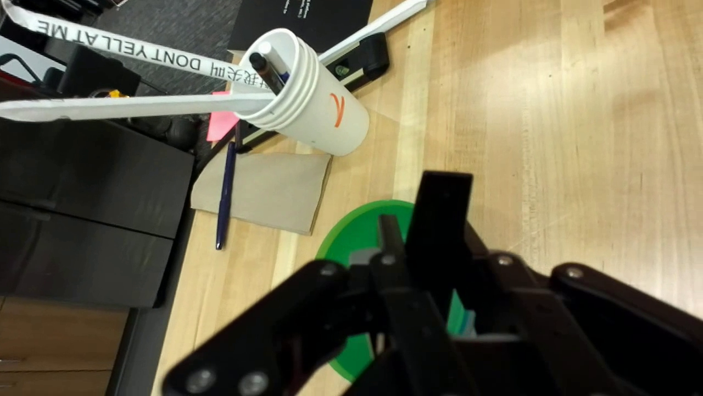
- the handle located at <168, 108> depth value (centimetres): 28.2
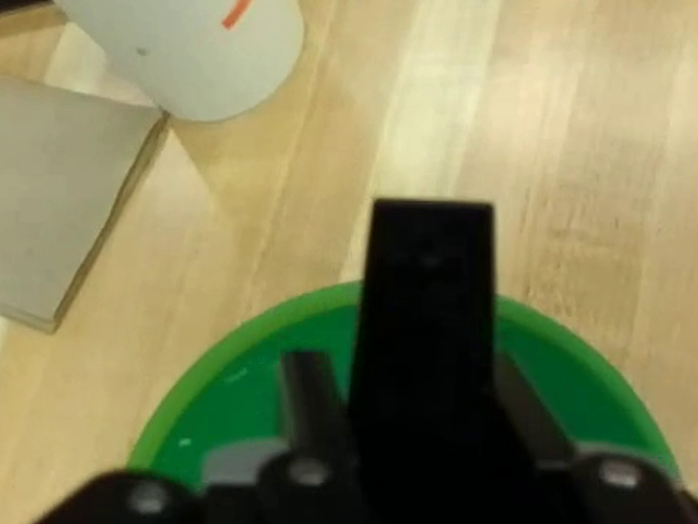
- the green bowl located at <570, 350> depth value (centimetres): 22.9
